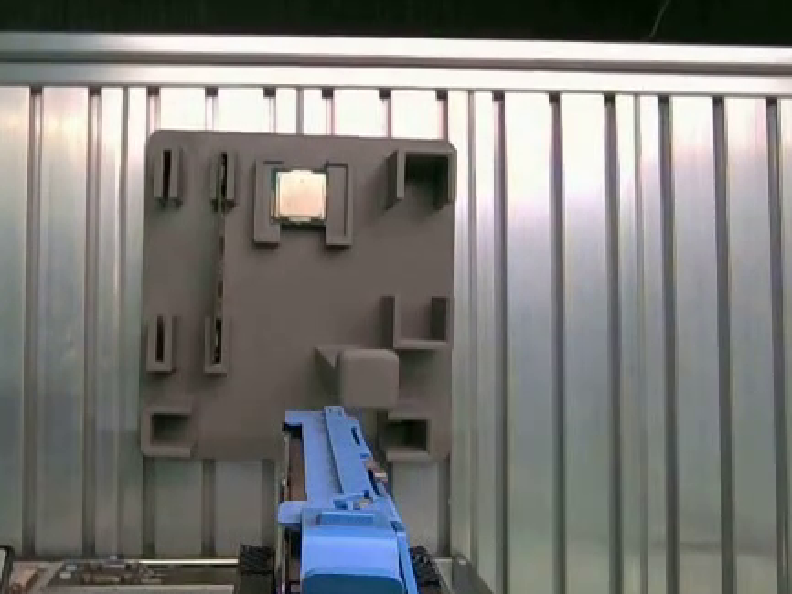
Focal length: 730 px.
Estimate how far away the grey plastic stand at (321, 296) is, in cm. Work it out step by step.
Actual span ≈ 20.1 cm
Opposite edges: (143, 294), (450, 299)
Span in pixels = √((450 - 143)² + (299 - 294)²) = 307 px
Depth = focal length × actual span / span in pixels = 730 × 20.1 / 307 = 47.8 cm
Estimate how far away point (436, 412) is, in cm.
48.1
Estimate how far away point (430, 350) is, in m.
0.448
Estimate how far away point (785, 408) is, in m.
0.504
